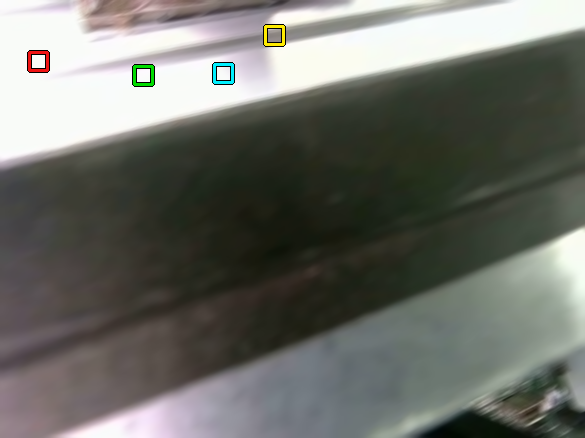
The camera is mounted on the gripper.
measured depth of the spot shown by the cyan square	8.1 inches
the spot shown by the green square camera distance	7.7 inches
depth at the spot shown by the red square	7.3 inches
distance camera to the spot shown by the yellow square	8.4 inches
